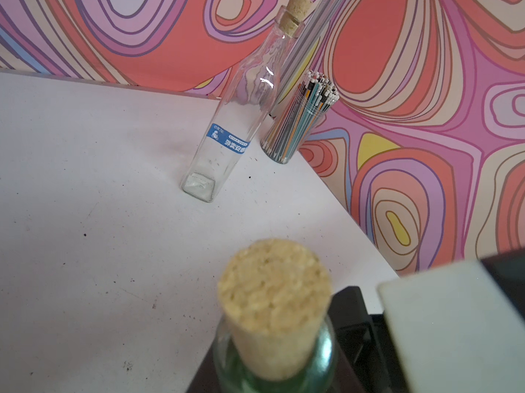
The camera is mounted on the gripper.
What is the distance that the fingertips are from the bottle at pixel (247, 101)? 24.7 cm
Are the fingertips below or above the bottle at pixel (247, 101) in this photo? below
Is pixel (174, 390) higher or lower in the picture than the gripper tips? lower
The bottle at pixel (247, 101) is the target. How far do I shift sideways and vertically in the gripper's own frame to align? 2.6 cm to the left / 5.0 cm up
